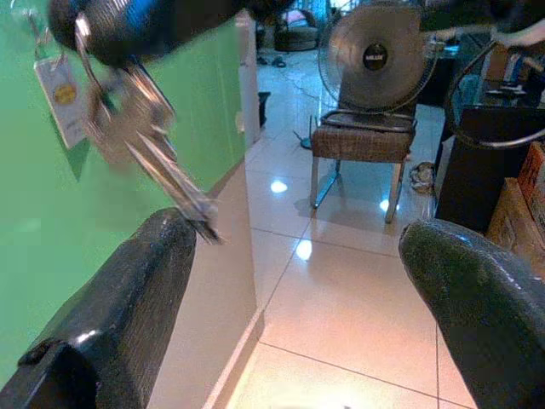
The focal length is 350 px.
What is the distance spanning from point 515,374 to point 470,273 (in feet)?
0.065

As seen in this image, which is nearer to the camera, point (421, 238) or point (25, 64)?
point (421, 238)

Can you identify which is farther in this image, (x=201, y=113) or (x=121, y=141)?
(x=201, y=113)

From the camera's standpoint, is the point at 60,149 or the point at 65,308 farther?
the point at 60,149

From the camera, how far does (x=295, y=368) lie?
3.131 feet

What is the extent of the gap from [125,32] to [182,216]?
47 millimetres

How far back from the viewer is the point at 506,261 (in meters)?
0.071

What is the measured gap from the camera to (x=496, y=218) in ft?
3.902

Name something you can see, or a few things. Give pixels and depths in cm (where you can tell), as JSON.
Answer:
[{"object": "hanging keys", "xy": [144, 135], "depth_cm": 9.3}, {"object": "fan", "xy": [375, 54]}]

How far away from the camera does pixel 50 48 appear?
1.017 feet

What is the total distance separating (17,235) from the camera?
0.306 meters

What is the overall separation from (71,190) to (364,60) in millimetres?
1083

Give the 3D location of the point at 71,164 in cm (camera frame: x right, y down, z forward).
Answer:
(-20.4, -4.2, 34.6)

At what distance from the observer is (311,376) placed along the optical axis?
93.8 centimetres

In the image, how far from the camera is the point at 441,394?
889 millimetres

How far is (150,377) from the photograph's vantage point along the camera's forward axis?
73mm

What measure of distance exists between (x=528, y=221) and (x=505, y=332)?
3.654 ft

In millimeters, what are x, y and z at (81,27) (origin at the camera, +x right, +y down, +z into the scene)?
(-46, -42, 81)
